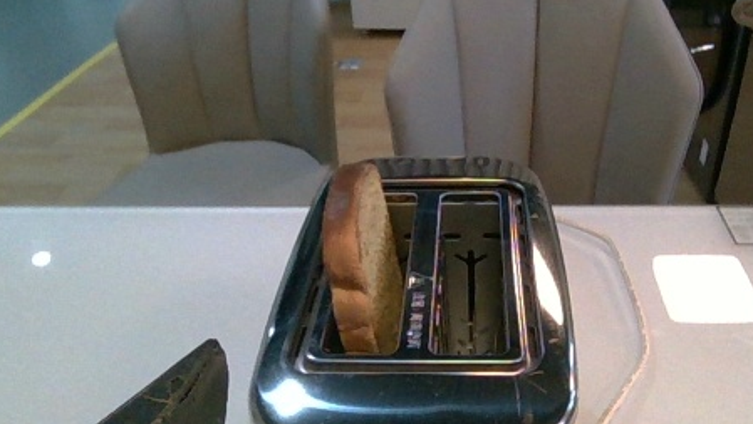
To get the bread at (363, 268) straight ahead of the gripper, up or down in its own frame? down
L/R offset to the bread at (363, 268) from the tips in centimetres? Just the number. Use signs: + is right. -5.0
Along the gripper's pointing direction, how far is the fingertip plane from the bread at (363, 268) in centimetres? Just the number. 20.1
